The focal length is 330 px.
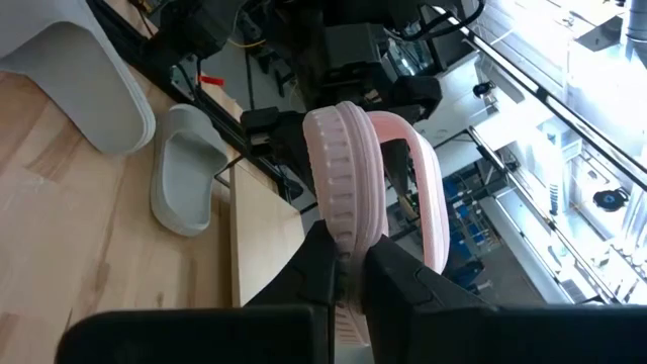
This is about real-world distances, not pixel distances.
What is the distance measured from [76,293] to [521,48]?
13.360 feet

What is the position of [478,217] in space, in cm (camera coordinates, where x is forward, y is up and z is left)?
(465.6, -54.7, -222.3)

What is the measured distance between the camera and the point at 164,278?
1.225 feet

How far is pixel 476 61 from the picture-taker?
4.695 metres

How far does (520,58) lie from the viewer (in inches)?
132.77

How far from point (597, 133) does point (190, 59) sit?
118.73 inches

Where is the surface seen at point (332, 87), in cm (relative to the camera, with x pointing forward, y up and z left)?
(28.1, 7.8, -0.9)

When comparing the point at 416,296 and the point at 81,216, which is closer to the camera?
the point at 416,296

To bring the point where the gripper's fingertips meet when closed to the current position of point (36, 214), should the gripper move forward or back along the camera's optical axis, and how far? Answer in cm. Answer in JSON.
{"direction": "forward", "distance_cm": 18.2}

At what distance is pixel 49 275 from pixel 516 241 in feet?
17.046

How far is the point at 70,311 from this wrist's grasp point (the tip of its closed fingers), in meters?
0.293

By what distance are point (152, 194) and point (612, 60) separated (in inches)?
122.34

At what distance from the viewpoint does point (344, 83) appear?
28.2 centimetres

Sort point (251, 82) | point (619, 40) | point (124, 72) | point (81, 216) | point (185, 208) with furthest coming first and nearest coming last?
1. point (251, 82)
2. point (619, 40)
3. point (185, 208)
4. point (124, 72)
5. point (81, 216)

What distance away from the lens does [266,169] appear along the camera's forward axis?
2.467ft

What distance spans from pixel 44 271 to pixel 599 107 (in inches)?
134.47

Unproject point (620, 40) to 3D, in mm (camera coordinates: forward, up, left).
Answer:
(2180, 920, -1988)

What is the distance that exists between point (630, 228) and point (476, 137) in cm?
190.8

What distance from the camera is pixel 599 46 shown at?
2.366 meters

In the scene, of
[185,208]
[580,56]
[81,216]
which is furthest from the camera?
[580,56]

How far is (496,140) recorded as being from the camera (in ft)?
15.045

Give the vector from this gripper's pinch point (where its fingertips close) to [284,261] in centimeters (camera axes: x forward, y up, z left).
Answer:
(43.2, -11.6, 7.2)

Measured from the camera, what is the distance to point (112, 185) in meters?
0.377

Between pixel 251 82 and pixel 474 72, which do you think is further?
pixel 474 72

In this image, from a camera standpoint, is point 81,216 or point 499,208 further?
point 499,208

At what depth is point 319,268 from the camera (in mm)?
74

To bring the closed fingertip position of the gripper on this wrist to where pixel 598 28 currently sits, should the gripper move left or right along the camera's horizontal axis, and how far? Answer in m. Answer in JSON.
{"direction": "right", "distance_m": 1.962}
